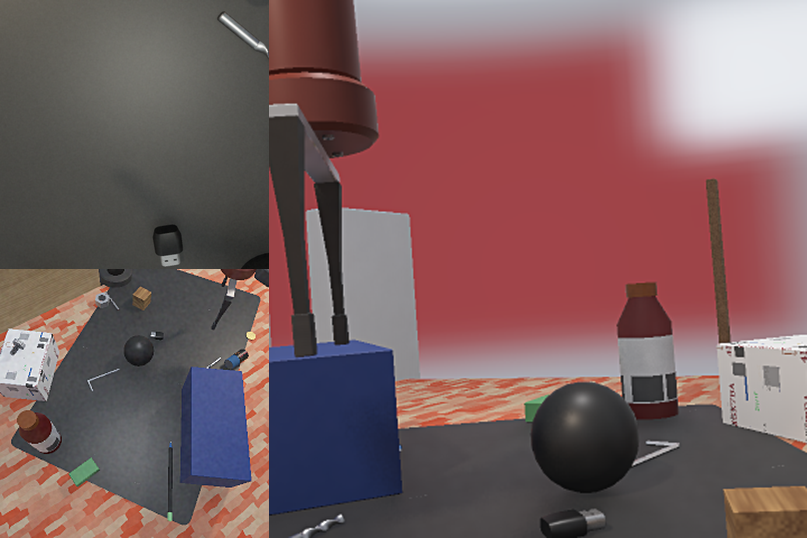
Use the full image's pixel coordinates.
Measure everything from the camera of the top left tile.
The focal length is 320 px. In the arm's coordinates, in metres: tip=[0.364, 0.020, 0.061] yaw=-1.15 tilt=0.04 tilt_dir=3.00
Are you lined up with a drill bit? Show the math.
Drill bit: at (253, 42)
Going straight down, the gripper lands at: (125, 94)
Gap right in the picture ≈ 0.070 m
Gap up in the picture ≈ 0.032 m
Picture right, in the arm's axes = (cos(yaw), sin(yaw)) = (cos(-1.15), sin(-1.15)) = (0.408, -0.913)
Picture up, in the arm's axes = (-sin(yaw), cos(yaw)) = (0.913, 0.408)
Move = gap right · picture right + gap up · picture up = 0.070 · (0.408, -0.913) + 0.032 · (0.913, 0.408) = (0.058, -0.051) m
Goal = tip + move = (0.364, 0.020) + (0.058, -0.051) = (0.422, -0.031) m
Length of the move = √(0.058² + (-0.051)²) = 0.077 m
Lined up (within 0.02 m)? 0.077 ≥ 0.02, so no
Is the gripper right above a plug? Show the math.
Plug: at (168, 244)
Going straight down, the gripper lands at: (125, 94)
Gap right in the picture ≈ 0.032 m
Gap up in the picture ≈ -0.105 m
Picture right, in the arm's axes = (cos(yaw), sin(yaw)) = (cos(-1.15), sin(-1.15)) = (0.408, -0.913)
Picture up, in the arm's axes = (-sin(yaw), cos(yaw)) = (0.913, 0.408)
Move = gap right · picture right + gap up · picture up = 0.032 · (0.408, -0.913) + (-0.105) · (0.913, 0.408) = (-0.083, -0.072) m
Goal = tip + move = (0.364, 0.020) + (-0.083, -0.072) = (0.281, -0.052) m
Length of the move = √((-0.083)² + (-0.072)²) = 0.110 m
Lined up (within 0.02 m)? 0.110 ≥ 0.02, so no
